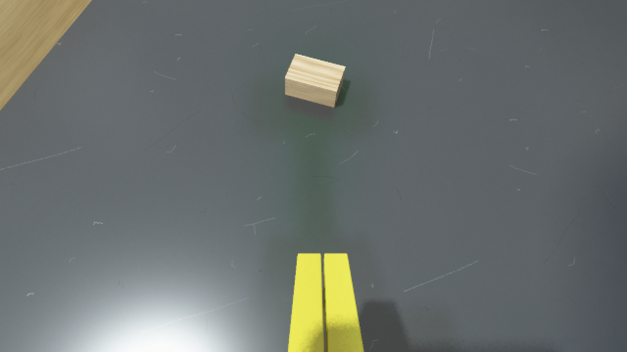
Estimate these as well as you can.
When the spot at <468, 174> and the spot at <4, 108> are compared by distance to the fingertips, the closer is the spot at <468, 174>.
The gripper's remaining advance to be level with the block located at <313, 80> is 6.0 inches.
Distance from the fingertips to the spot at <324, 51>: 7.7 inches.
